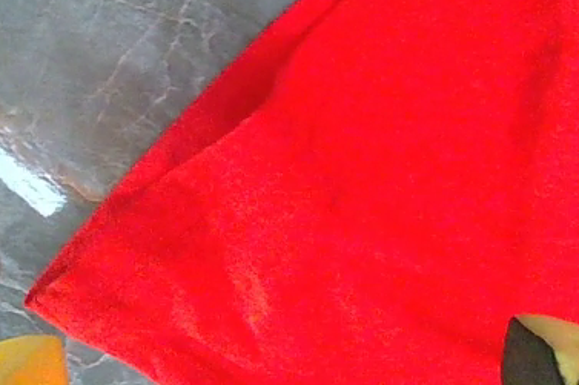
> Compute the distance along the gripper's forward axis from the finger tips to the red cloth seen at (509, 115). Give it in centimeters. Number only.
6.9
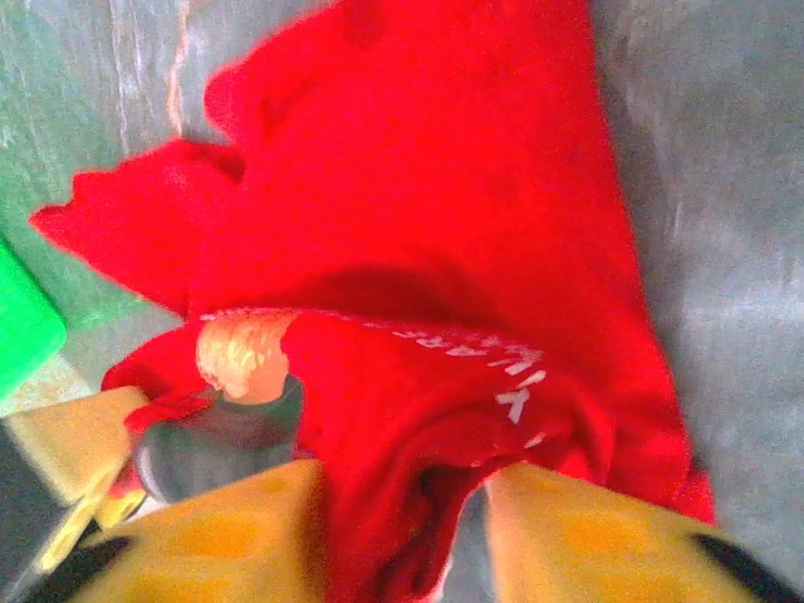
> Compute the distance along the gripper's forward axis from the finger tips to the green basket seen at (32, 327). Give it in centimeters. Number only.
27.8
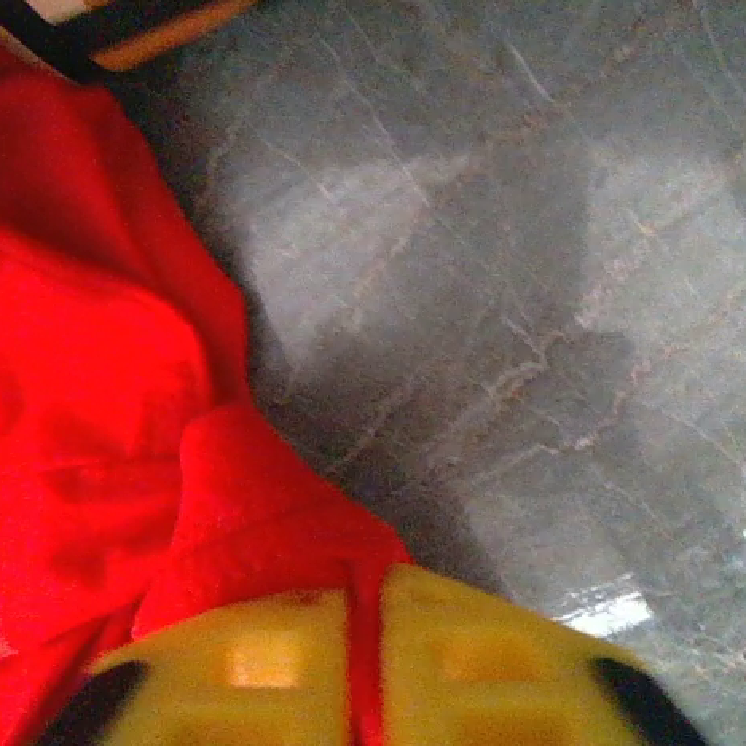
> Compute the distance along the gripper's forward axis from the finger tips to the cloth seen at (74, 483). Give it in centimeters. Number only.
1.9
